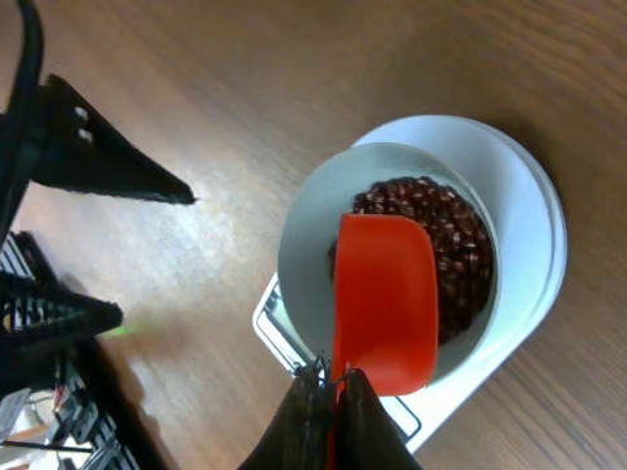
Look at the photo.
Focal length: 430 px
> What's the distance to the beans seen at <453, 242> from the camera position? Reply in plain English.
In this image, the depth of the beans seen at <453, 242> is roughly 9 in.
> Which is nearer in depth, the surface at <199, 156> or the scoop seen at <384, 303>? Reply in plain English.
Of the surface at <199, 156> and the scoop seen at <384, 303>, the shallower in depth is the scoop seen at <384, 303>.
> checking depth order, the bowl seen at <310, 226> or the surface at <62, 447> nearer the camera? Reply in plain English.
Depth-wise, of the bowl seen at <310, 226> and the surface at <62, 447>, the nearer is the bowl seen at <310, 226>.
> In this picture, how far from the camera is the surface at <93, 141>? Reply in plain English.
Seen from the camera, the surface at <93, 141> lies at a depth of 8 in.
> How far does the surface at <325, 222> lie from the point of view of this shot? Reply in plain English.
The photo places the surface at <325, 222> at a depth of 10 in.
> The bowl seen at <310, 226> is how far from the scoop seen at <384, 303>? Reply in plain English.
Straight-line distance, the scoop seen at <384, 303> to the bowl seen at <310, 226>: 5 in.
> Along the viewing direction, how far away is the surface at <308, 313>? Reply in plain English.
The surface at <308, 313> has a depth from the camera of 10 in.
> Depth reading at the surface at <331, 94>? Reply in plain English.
The distance from the camera to the surface at <331, 94> is 12 in.
